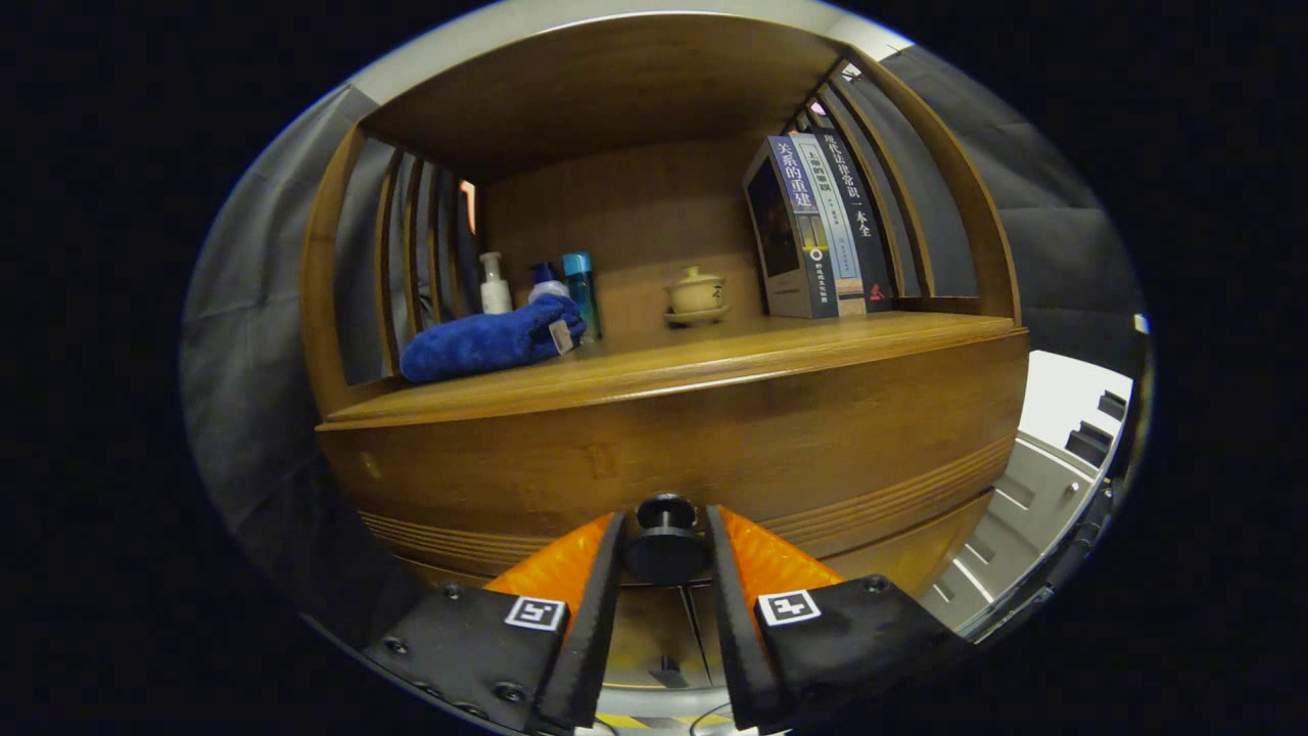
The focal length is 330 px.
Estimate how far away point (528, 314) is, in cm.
30.9
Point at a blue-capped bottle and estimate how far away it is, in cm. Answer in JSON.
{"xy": [578, 274], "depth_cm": 47.9}
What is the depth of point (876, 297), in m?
0.341
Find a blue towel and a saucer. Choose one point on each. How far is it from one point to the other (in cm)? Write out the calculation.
Blue towel: at (483, 343), depth ≈ 28.7 cm
Saucer: at (683, 318), depth ≈ 48.4 cm
Difference across the image ≈ 21.1 cm
Depth difference = 48.4 − 28.7 = 19.7 cm
Total distance = √(difference across the image² + depth difference²) = √(21.1² + 19.7²) = 28.9 cm
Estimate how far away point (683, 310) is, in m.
0.484
